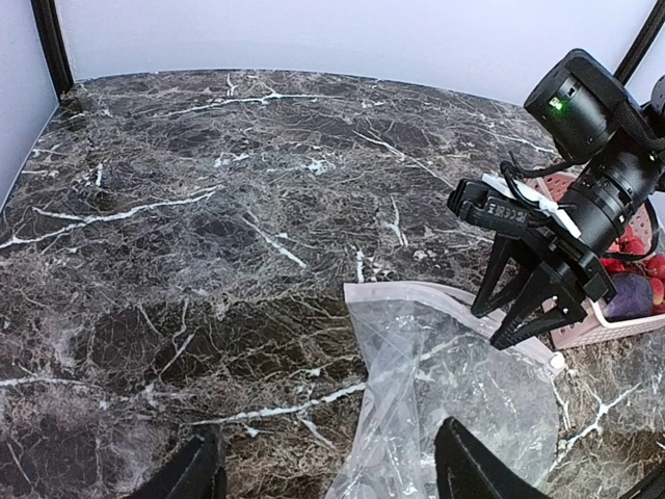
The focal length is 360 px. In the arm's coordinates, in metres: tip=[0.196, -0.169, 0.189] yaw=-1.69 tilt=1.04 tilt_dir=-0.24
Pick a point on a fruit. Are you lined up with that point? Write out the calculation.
Fruit: pixel (627, 307)
Going straight down, the gripper lands at: (283, 457)
Error right in the image: about 0.373 m
Error up in the image: about 0.110 m
Image right, in the arm's axes = (cos(yaw), sin(yaw)) = (cos(-1.69), sin(-1.69)) = (-0.119, -0.993)
Image up, in the arm's axes = (-sin(yaw), cos(yaw)) = (0.993, -0.119)
Move = error right * image right + error up * image up = 0.373 * (-0.119, -0.993) + 0.110 * (0.993, -0.119) = (0.065, -0.383) m
Goal = tip + move = (0.196, -0.169) + (0.065, -0.383) = (0.261, -0.552) m
Length of the move = sqrt(0.065^2 + (-0.383)^2) = 0.388 m
Lined up (within 0.02 m)? 0.388 >= 0.02, so no
